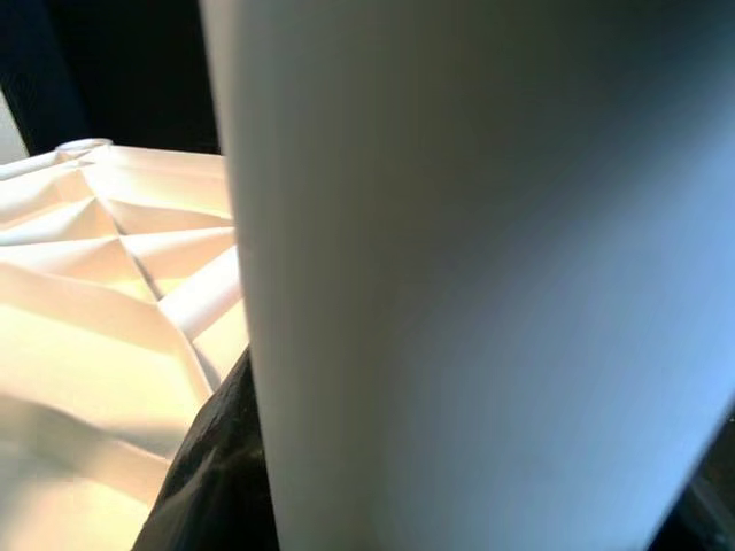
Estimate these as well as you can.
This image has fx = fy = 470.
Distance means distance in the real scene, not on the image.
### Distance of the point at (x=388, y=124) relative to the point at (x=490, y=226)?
0.013 metres

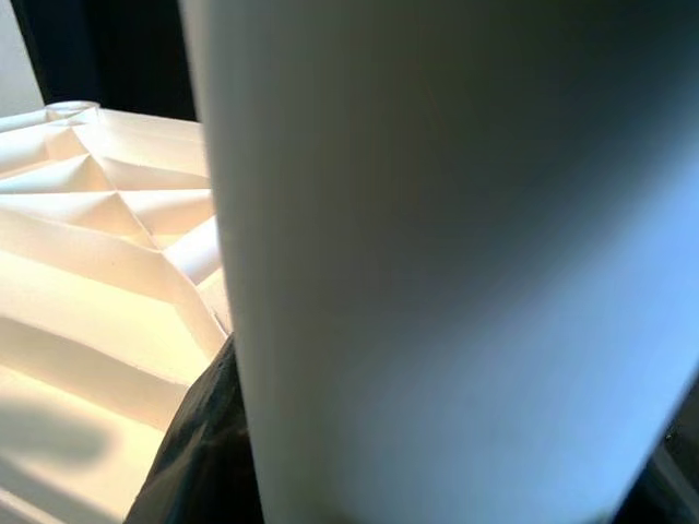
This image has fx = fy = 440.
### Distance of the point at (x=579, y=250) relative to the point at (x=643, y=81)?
0.018 metres

